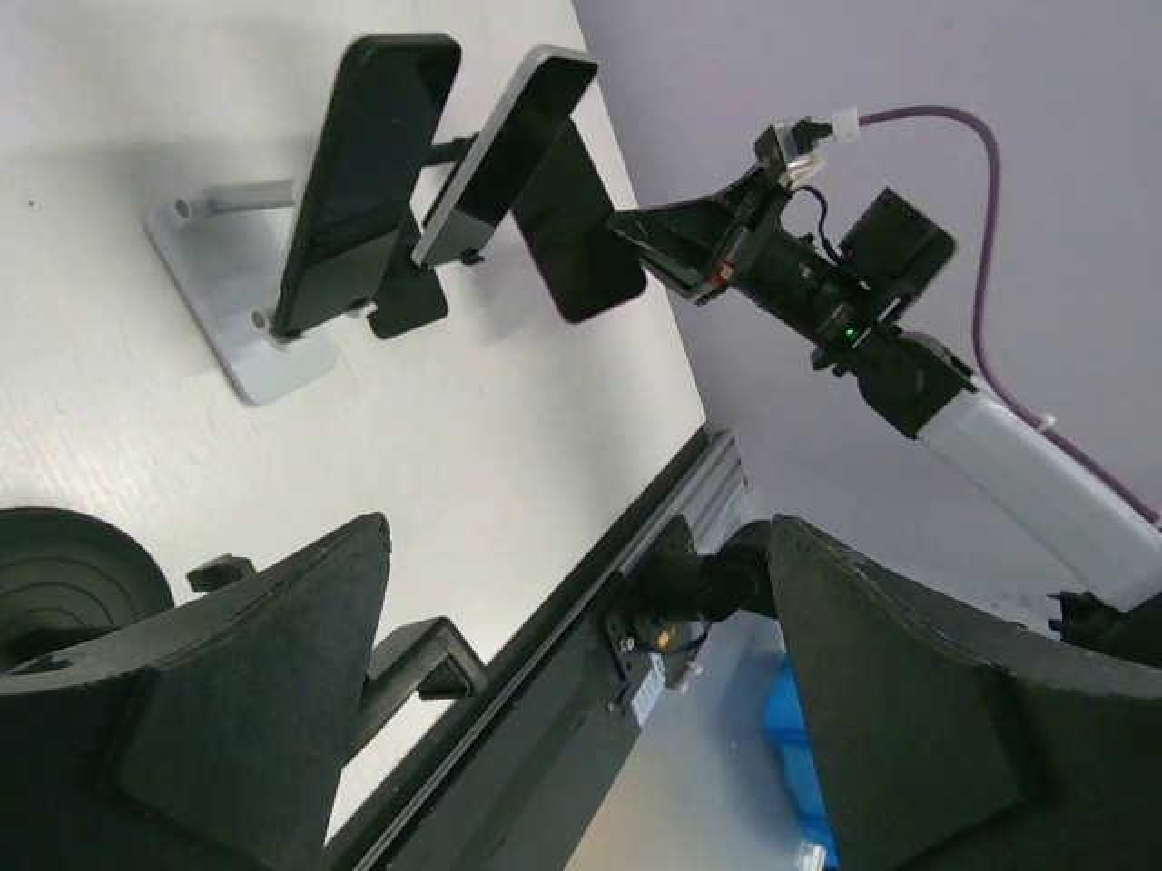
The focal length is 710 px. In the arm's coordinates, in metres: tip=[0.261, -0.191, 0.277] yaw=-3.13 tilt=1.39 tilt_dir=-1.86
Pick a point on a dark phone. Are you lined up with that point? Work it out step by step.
Dark phone: at (590, 271)
Going straight down, the gripper lands at: (45, 603)
Offset right in the picture ~ 0.252 m
Offset up in the picture ~ 0.256 m
Picture right, in the arm's axes = (cos(yaw), sin(yaw)) = (cos(-3.13), sin(-3.13)) = (-1.000, -0.012)
Picture up, in the arm's axes = (-sin(yaw), cos(yaw)) = (0.012, -1.000)
Move = offset right * picture right + offset up * picture up = 0.252 * (-1.000, -0.012) + 0.256 * (0.012, -1.000) = (-0.249, -0.259) m
Goal = tip + move = (0.261, -0.191) + (-0.249, -0.259) = (0.012, -0.450) m
Length of the move = sqrt((-0.249)**2 + (-0.259)**2) = 0.359 m
Lined up (within 0.02 m)? 0.359 >= 0.02, so no
